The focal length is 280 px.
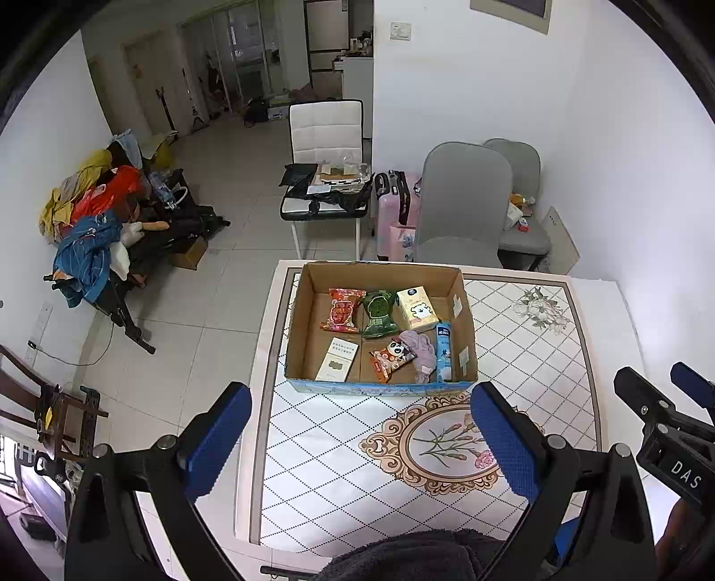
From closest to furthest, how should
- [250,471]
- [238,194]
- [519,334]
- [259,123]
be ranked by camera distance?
1. [250,471]
2. [519,334]
3. [238,194]
4. [259,123]

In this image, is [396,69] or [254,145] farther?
[254,145]

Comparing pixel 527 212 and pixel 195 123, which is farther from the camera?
pixel 195 123

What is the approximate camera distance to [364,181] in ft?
4.279

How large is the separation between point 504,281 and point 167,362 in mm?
1688

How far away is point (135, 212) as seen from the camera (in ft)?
4.158

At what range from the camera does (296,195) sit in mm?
1305

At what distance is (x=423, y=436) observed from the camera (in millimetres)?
485

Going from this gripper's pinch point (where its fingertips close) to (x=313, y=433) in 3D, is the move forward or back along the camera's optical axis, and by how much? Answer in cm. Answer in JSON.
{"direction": "forward", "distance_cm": 36.1}

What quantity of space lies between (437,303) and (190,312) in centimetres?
148.3

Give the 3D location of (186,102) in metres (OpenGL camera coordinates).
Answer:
(-2.732, 3.177, -2.769)

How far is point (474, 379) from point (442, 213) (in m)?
0.802

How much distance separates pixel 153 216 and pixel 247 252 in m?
0.850

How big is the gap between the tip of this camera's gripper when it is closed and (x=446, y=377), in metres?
0.428

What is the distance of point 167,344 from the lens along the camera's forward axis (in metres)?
1.347

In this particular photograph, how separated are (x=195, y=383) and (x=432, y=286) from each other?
1305 millimetres

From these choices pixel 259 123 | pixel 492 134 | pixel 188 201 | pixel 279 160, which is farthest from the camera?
pixel 259 123

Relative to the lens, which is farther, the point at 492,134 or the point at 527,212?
the point at 527,212

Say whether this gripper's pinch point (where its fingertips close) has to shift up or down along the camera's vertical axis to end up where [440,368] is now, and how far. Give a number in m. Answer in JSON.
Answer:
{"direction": "down", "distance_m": 0.094}

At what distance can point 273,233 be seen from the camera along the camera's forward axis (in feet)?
5.852

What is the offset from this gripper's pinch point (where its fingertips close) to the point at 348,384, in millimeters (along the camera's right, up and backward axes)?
(-18, -96, -304)

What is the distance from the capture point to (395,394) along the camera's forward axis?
1.649 feet

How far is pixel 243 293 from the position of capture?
1.528m

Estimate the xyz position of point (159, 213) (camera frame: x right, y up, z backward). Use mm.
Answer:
(-1484, 671, -1547)

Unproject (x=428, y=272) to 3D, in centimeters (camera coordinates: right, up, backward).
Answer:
(14.8, 6.7, -57.6)

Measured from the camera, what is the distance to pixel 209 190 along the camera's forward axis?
214.5 cm

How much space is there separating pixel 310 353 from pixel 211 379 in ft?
3.287
